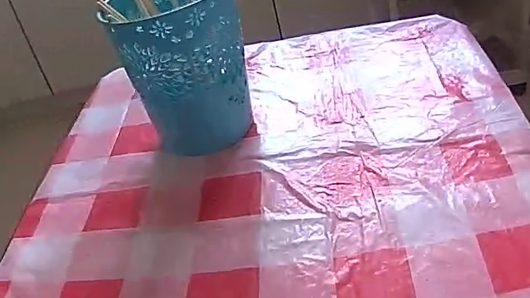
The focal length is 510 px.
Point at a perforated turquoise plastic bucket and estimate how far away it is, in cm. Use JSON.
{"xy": [185, 57], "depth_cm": 42.7}
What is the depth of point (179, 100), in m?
0.46
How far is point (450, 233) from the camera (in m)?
0.35
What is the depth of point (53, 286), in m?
0.41
